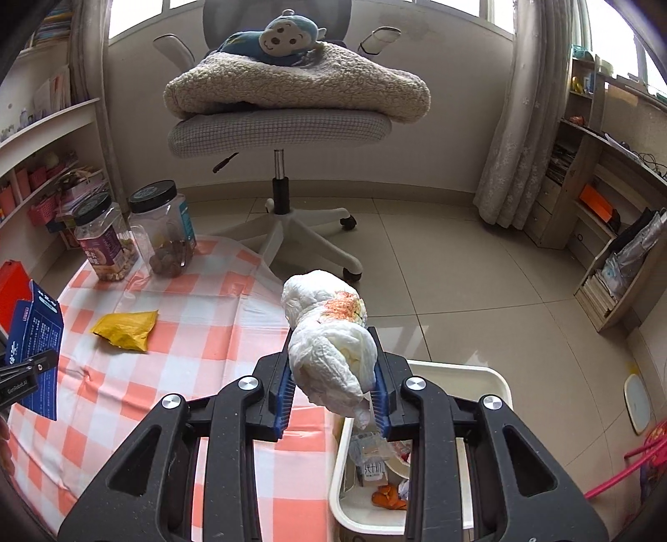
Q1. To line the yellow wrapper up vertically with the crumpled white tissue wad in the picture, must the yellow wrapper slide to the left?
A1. no

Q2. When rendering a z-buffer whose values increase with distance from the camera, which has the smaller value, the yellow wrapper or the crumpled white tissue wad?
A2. the crumpled white tissue wad

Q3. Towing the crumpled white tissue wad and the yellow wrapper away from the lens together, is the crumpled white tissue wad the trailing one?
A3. yes

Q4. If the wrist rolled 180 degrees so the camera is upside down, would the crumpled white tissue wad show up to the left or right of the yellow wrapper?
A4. left

